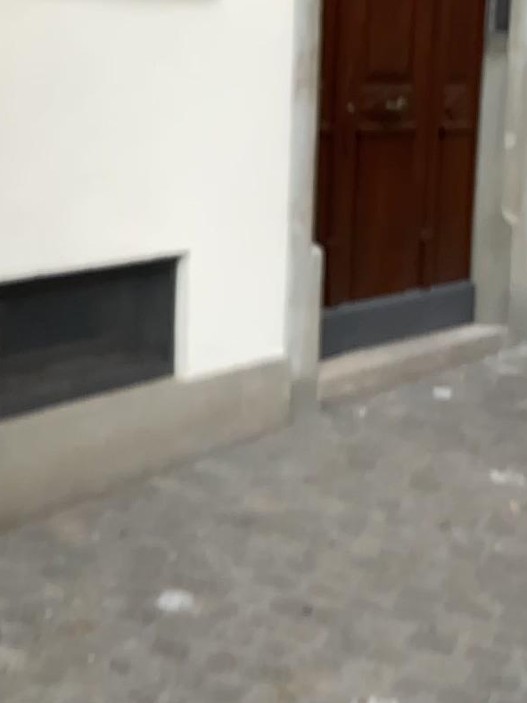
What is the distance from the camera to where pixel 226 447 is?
4336 mm

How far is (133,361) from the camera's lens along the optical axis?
12.8 feet

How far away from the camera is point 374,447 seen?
4615mm

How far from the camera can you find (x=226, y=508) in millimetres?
3903

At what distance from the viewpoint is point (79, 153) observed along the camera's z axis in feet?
11.7

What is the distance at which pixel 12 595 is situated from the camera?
320 cm

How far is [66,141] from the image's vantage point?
3523 mm

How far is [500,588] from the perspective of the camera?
3.55 m

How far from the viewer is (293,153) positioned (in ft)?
14.2
